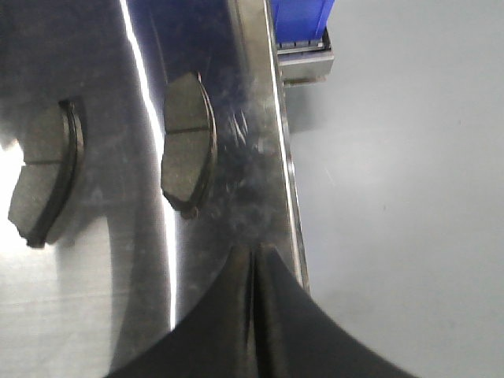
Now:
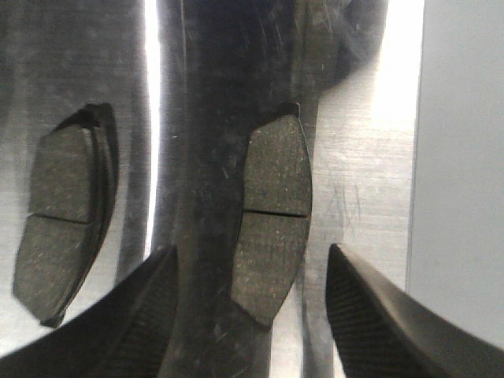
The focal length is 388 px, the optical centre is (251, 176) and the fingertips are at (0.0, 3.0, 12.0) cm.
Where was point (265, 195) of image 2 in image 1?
[178, 120]
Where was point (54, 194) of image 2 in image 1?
[40, 146]
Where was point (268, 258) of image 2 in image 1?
[184, 157]
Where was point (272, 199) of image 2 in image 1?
[182, 121]
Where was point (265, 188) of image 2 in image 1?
[178, 116]
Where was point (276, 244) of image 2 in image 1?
[188, 148]
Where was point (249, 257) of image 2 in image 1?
[171, 159]
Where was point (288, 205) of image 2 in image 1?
[193, 122]
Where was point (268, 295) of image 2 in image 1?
[186, 181]
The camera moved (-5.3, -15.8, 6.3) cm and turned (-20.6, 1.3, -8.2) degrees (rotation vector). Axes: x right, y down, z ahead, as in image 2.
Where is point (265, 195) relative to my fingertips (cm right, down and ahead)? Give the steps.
Same point in image 1: (178, 120)
Lens distortion: small
Without the rotation = (178, 120) rotated by (20.6, -1.3, 8.2) degrees = (179, -50)
Shift in y = -50 - 195 = -245 px
Pixels from centre = -50 - 176 = -226 px
Depth = (focal length * move down - pixels from centre * move ahead) / shift = (388 * (-15.8) - (-226) * 6.3) / (-245) = (-6130.4 - (-1423.8)) / (-245) = -4706.6 / (-245) = 19.2 cm
Right of the camera = (x - centre x) * depth / focal length = (265 - 251) * 19.2 / 388 = 0.7 cm
Down from the camera = (y - centre y) * depth / focal length = (195 - 176) * 19.2 / 388 = 0.9 cm
From the fingertips = (right, down, depth) - fingertips = (0.7, 0.9, 19.2) - (0.0, 3.0, 12.0) = (0.7, -2.1, 7.2) cm
Between the fingers? no
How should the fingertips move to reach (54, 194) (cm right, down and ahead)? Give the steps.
Same point in image 1: (40, 146)
Lens distortion: small
Without the rotation = (40, 146) rotated by (20.6, -1.3, 8.2) degrees = (21, -43)
Shift in y = -43 - 194 = -237 px
Pixels from centre = -43 - 176 = -219 px
Depth = (focal length * move down - pixels from centre * move ahead) / shift = (388 * (-15.8) - (-219) * 6.3) / (-237) = (-6130.4 - (-1379.7)) / (-237) = -4750.7 / (-237) = 20.0 cm
Right of the camera = (x - centre x) * depth / focal length = (54 - 251) * 20.0 / 388 = -10.2 cm
Down from the camera = (y - centre y) * depth / focal length = (194 - 176) * 20.0 / 388 = 0.9 cm
From the fingertips = (right, down, depth) - fingertips = (-10.2, 0.9, 20.0) - (0.0, 3.0, 12.0) = (-10.2, -2.1, 8.0) cm
Between the fingers? no
